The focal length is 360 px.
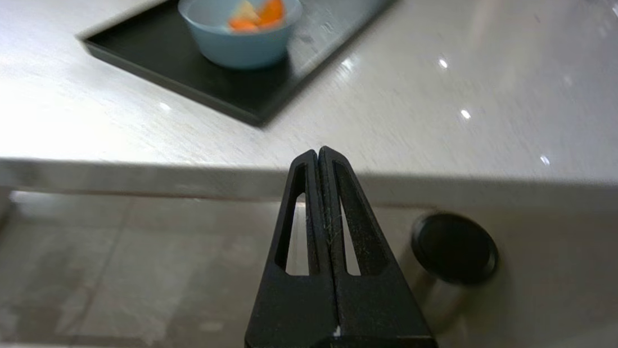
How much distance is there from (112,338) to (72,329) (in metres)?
0.122

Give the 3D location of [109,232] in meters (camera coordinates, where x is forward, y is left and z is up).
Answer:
(1.196, 0.678, -0.198)

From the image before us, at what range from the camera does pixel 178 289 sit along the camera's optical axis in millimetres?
1084

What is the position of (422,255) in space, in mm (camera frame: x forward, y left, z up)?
(853, -263, -188)

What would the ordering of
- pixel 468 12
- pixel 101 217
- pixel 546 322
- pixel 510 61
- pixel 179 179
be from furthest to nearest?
pixel 101 217 > pixel 546 322 > pixel 468 12 > pixel 510 61 > pixel 179 179

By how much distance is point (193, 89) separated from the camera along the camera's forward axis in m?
0.322

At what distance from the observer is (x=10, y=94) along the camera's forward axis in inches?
12.60

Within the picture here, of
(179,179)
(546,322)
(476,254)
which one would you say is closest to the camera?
(179,179)

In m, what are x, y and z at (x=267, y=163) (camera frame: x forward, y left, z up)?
(0.285, 0.033, 0.009)

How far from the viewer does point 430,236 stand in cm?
88.7

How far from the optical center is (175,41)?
398 mm

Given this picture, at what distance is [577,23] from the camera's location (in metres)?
0.473

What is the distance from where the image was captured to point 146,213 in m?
1.260

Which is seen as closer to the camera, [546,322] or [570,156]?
[570,156]

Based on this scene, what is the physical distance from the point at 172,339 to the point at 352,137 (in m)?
0.933

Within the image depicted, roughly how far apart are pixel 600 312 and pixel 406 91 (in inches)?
21.00

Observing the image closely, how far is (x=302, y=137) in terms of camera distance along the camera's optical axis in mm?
307

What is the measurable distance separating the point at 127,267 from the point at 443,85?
110.3cm

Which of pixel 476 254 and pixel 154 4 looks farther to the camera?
pixel 476 254

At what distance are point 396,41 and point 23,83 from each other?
1.278 feet

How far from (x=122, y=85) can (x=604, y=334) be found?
767mm

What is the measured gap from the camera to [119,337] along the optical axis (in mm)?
977
